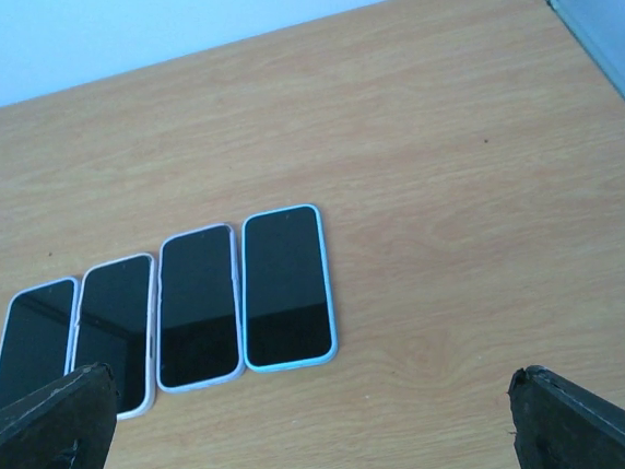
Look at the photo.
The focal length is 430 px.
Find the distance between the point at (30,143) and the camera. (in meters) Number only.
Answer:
0.569
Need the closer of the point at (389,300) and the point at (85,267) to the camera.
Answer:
point at (389,300)
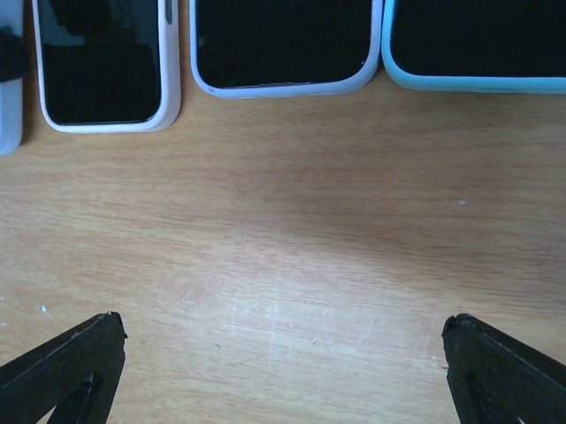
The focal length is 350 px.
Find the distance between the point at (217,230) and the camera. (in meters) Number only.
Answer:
0.159
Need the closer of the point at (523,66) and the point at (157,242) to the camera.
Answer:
point at (523,66)
